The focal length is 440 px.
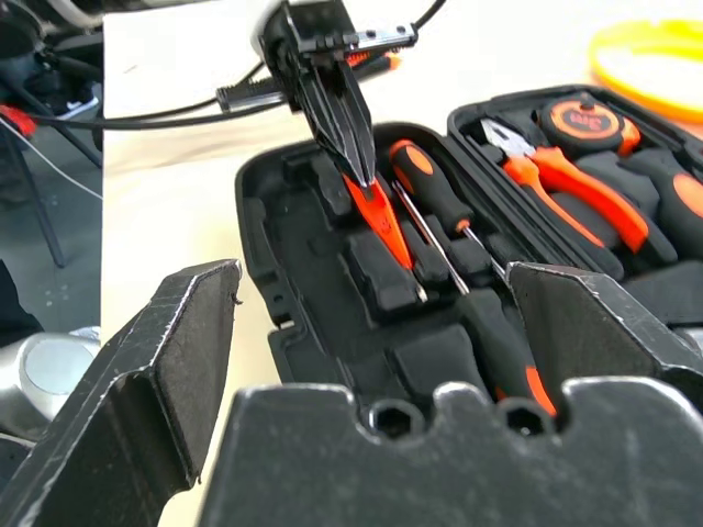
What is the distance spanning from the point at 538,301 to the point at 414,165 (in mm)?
196

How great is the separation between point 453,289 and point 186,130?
0.873 ft

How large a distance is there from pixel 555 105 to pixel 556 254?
0.151 metres

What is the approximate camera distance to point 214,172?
321mm

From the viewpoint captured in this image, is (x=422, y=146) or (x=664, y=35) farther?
(x=664, y=35)

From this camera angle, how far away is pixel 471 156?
277mm

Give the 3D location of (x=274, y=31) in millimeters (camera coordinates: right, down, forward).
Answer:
(-42, -124, 237)

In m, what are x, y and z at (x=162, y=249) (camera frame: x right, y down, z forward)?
(-0.118, -0.005, 0.271)

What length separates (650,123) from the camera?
0.969 ft

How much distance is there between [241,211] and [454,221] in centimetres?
12.0

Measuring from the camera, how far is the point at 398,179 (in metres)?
0.287

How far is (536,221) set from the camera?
0.234 meters

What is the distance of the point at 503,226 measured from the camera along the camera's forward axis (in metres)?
0.240

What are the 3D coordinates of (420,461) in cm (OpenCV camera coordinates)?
(0.7, 2.0, 4.2)

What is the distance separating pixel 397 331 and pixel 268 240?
3.31 inches

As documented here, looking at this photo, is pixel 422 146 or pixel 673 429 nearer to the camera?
pixel 673 429

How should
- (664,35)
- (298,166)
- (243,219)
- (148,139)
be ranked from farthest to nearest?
(664,35) > (148,139) > (298,166) > (243,219)

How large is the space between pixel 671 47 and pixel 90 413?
21.71 inches

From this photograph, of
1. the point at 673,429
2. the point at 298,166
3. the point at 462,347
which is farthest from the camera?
the point at 298,166

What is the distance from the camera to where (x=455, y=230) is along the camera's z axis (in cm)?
24.4

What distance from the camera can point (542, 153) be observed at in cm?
27.7

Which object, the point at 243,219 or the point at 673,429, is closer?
the point at 673,429

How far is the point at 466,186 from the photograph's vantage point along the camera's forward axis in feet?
0.871
